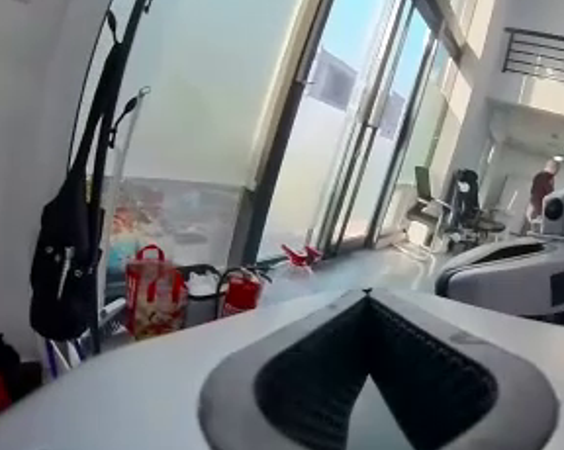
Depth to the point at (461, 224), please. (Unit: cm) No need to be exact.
about 356cm
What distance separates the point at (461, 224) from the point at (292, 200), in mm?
about 2830mm
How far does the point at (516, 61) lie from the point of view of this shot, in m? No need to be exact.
about 3.15m
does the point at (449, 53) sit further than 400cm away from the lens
no
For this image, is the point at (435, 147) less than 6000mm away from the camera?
yes
